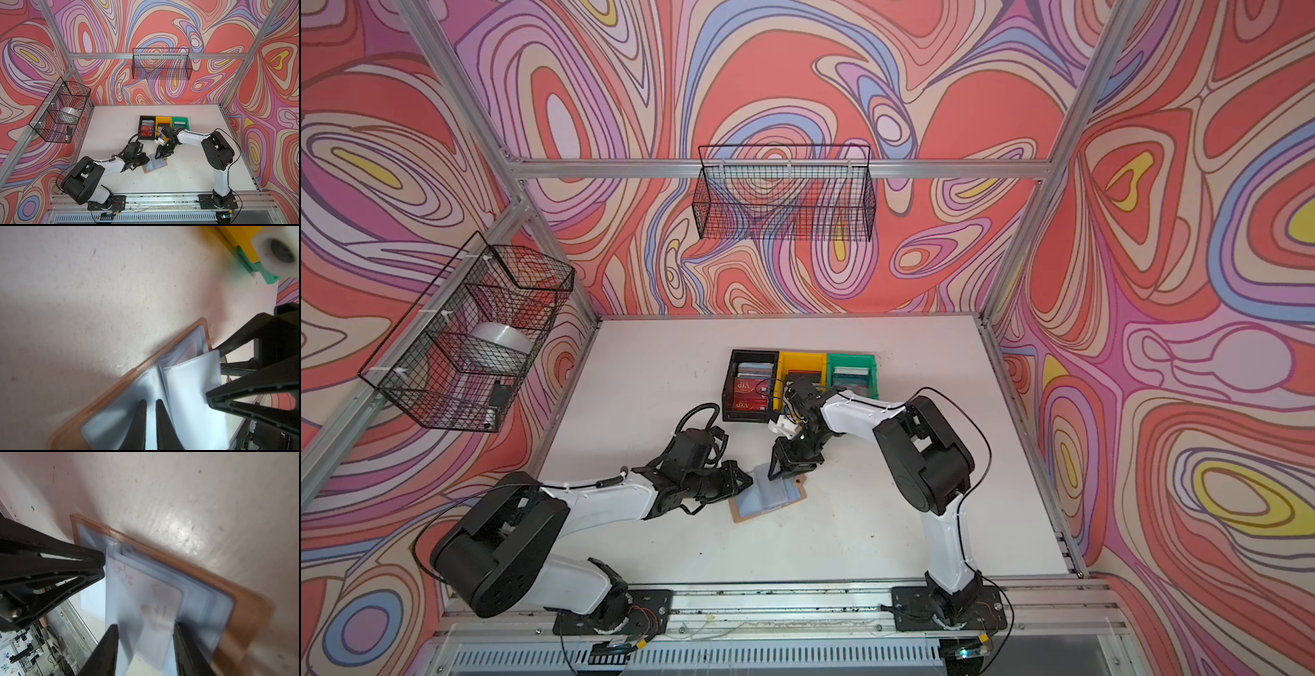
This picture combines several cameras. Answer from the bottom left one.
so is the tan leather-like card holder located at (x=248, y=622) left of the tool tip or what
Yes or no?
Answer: no
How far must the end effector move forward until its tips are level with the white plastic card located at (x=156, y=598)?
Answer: approx. 14 mm
